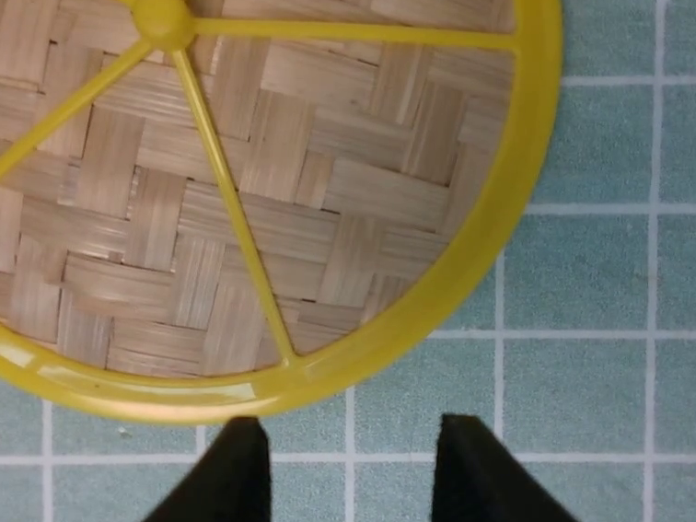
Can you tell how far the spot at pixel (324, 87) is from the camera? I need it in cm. Approximately 23 cm
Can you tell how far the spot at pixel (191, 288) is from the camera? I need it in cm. Approximately 24 cm
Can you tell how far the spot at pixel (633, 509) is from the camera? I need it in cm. Approximately 26 cm
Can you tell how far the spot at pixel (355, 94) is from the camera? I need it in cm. Approximately 23 cm
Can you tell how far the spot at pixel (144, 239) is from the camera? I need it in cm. Approximately 23 cm
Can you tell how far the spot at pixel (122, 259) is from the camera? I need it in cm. Approximately 23 cm
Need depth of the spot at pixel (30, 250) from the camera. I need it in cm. Approximately 23 cm
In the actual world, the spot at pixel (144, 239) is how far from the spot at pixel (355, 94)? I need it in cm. Approximately 7 cm
